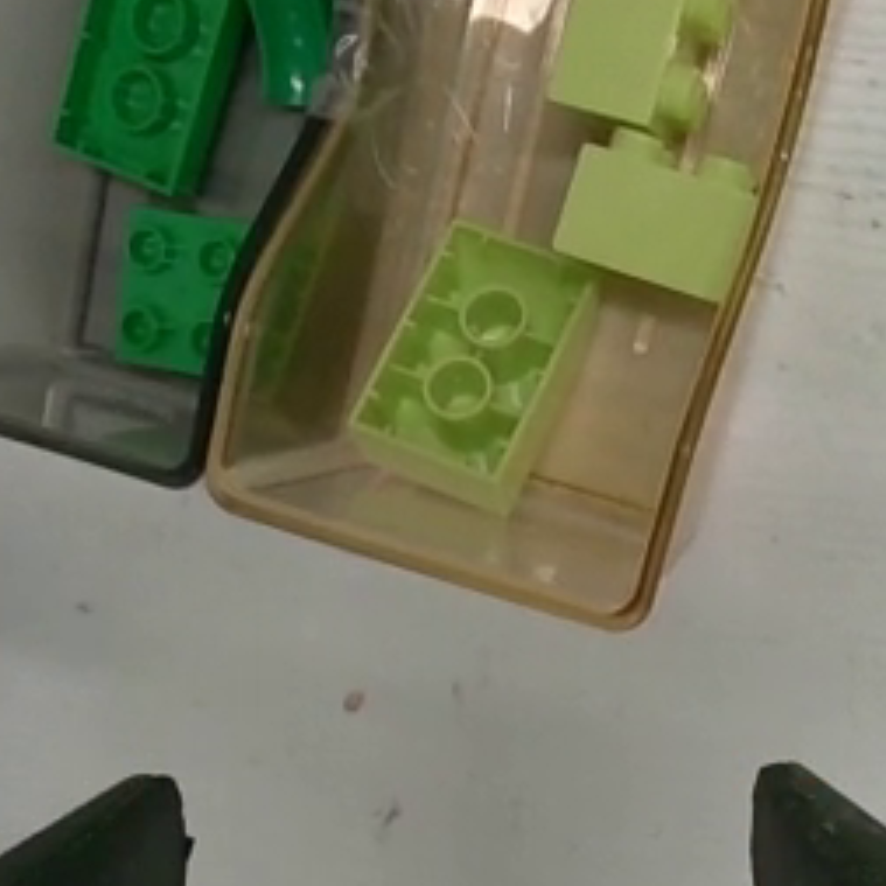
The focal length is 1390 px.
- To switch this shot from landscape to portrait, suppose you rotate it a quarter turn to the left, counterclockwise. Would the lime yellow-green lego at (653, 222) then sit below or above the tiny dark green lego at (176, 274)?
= above
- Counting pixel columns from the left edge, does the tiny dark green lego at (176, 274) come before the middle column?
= yes
